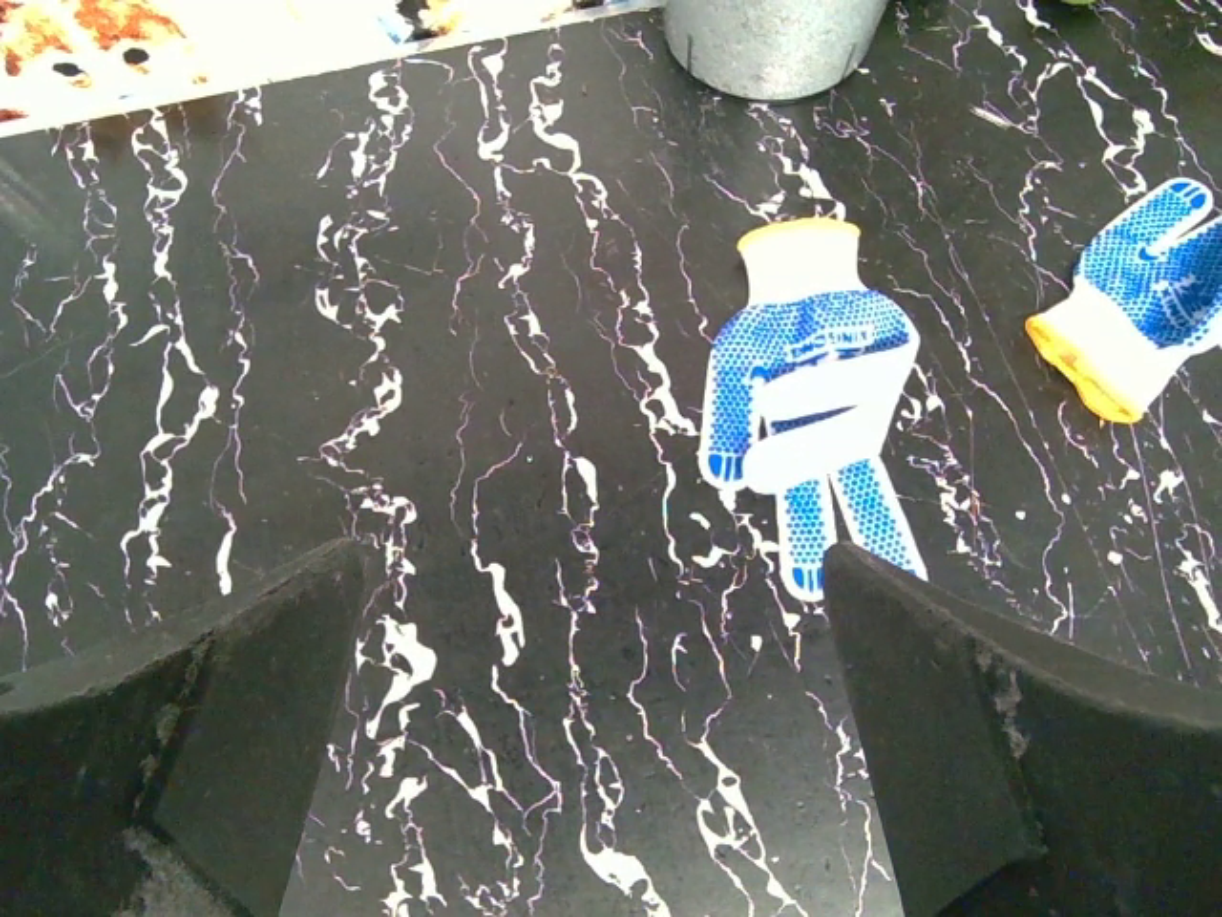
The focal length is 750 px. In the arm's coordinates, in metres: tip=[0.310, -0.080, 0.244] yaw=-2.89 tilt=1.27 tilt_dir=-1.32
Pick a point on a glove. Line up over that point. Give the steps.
Glove: pixel (1138, 314)
Going straight down, the gripper lands at: (604, 690)
Offset right in the picture ≈ 0.300 m
Offset up in the picture ≈ 0.199 m
Picture right, in the arm's axes = (cos(yaw), sin(yaw)) = (cos(-2.89), sin(-2.89)) = (-0.969, -0.249)
Picture up, in the arm's axes = (-sin(yaw), cos(yaw)) = (0.249, -0.969)
Move = offset right · picture right + offset up · picture up = 0.300 · (-0.969, -0.249) + 0.199 · (0.249, -0.969) = (-0.241, -0.268) m
Target = tip + move = (0.310, -0.080) + (-0.241, -0.268) = (0.069, -0.348) m
Length of the move = √((-0.241)² + (-0.268)²) = 0.360 m
Lined up before the move (within 0.02 m)? 0.360 ≥ 0.02, so no
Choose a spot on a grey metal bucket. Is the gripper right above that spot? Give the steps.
Grey metal bucket: pixel (757, 48)
Going straight down, the gripper lands at: (604, 690)
Offset right in the picture ≈ 0.095 m
Offset up in the picture ≈ 0.375 m
Picture right, in the arm's axes = (cos(yaw), sin(yaw)) = (cos(-2.89), sin(-2.89)) = (-0.969, -0.249)
Picture up, in the arm's axes = (-sin(yaw), cos(yaw)) = (0.249, -0.969)
Move = offset right · picture right + offset up · picture up = 0.095 · (-0.969, -0.249) + 0.375 · (0.249, -0.969) = (0.001, -0.387) m
Target = tip + move = (0.310, -0.080) + (0.001, -0.387) = (0.311, -0.467) m
Length of the move = √(0.001² + (-0.387)²) = 0.387 m
Lined up (within 0.02 m)? 0.387 ≥ 0.02, so no
